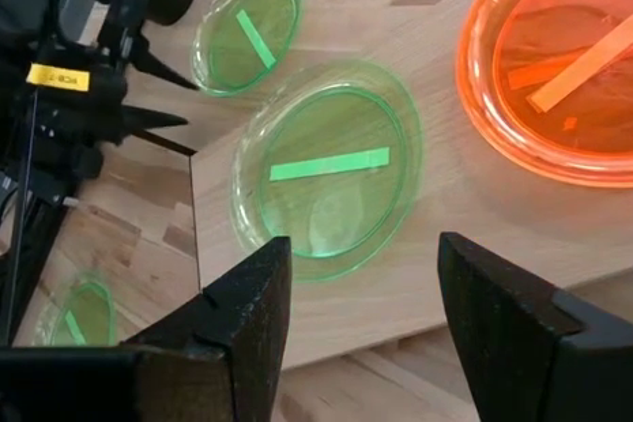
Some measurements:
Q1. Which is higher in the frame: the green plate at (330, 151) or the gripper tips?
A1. The green plate at (330, 151) is higher in the frame.

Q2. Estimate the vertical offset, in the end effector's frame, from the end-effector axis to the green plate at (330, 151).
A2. Move the gripper 3.8 cm down.

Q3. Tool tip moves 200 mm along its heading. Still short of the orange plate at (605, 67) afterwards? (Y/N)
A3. N.

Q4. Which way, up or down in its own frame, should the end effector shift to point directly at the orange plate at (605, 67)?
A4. The gripper should go up.

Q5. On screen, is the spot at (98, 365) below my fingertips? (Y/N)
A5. Y.

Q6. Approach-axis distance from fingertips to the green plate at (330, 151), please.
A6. Roughly 20.6 cm.

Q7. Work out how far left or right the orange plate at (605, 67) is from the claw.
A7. Around 13.5 cm right.

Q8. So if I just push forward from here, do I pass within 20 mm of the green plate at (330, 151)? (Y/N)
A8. N.

